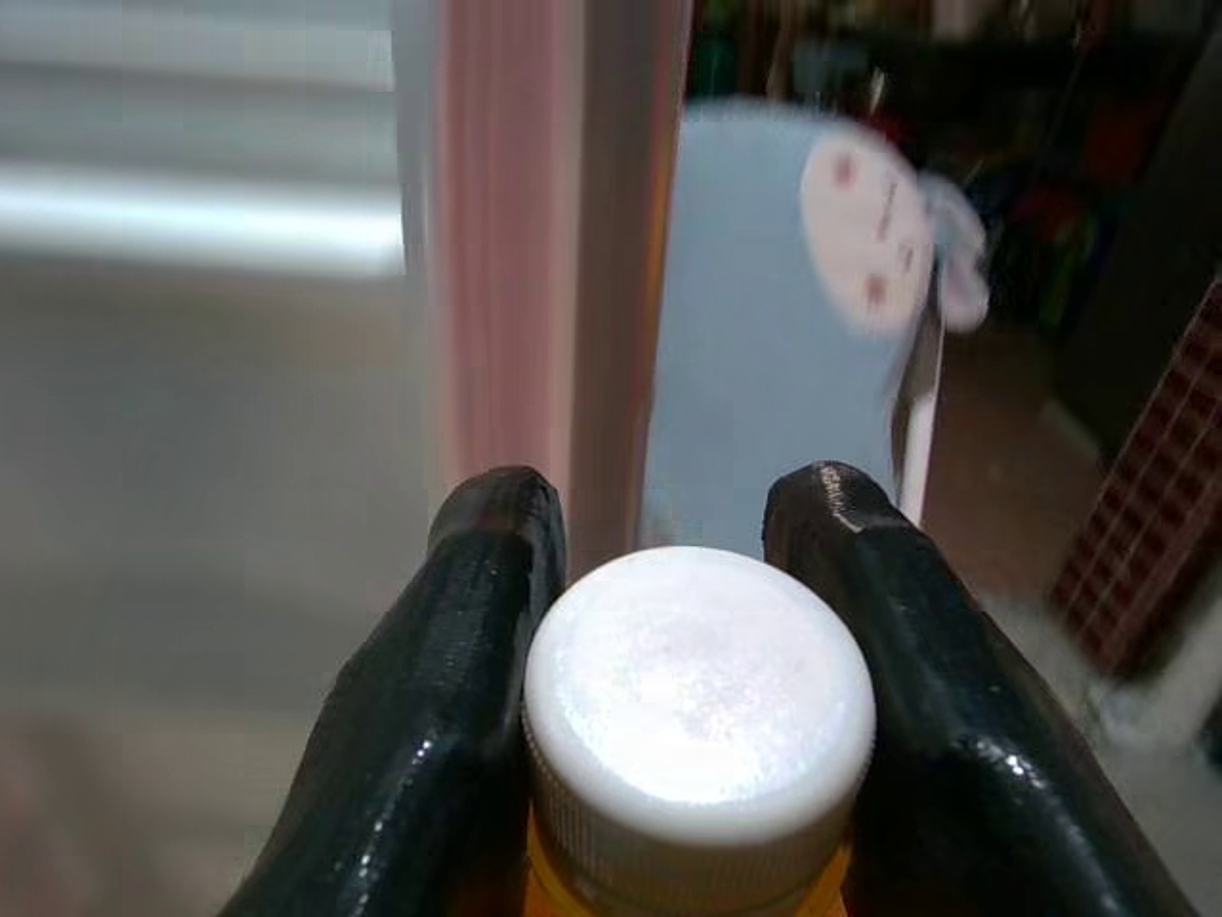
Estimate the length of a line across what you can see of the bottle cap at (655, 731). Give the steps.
True span ≈ 2.7 cm
Endpoints: (527, 731), (875, 731)
Apparent span = 875 − 527 = 348 px
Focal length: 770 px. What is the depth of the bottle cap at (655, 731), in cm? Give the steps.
Depth = focal length × true span / apparent span = 770 × 2.7 / 348 = 6.0 cm
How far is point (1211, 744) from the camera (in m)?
1.01
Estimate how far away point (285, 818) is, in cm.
5.5
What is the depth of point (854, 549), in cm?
7.3
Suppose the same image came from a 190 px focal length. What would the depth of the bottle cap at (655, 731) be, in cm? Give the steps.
Depth = focal length × true span / apparent span = 190 × 2.7 / 348 = 1.5 cm
